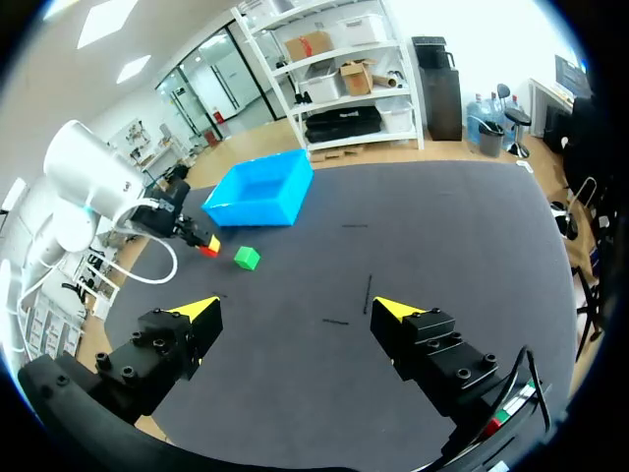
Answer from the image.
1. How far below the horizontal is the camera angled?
around 47°
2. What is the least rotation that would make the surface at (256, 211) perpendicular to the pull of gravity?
around 90°
